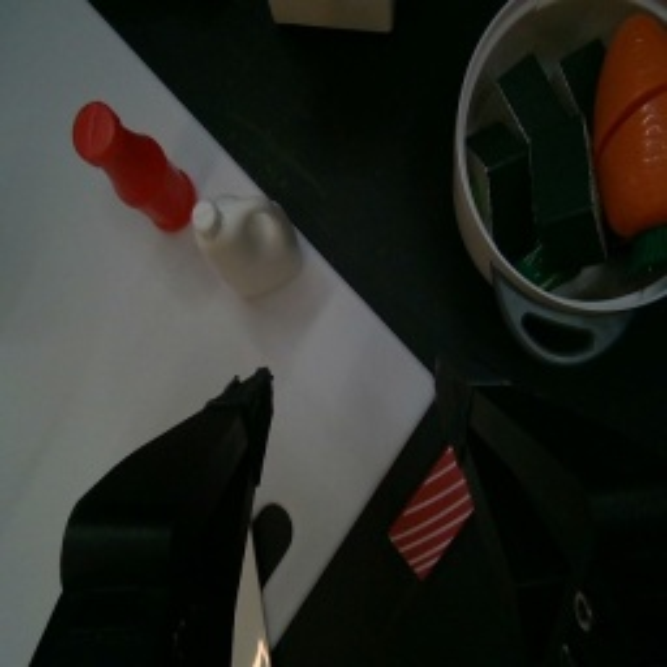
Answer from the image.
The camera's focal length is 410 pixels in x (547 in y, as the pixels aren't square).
### Find the distance between point (256,241) and the camera.
189mm

### Is the distance from the camera to point (558,199) smaller than the distance from the camera to point (306,277)?
yes

### How far off is point (571,613) from whoever took this picture?
78mm

### distance camera point (514,610)
100mm

### How far is point (514,610) to point (428,587)?
123mm

### Please tell me the depth of point (428,587) as seen from the camera.
213mm

### Can you measure point (571,613) to point (467,123)?
165mm

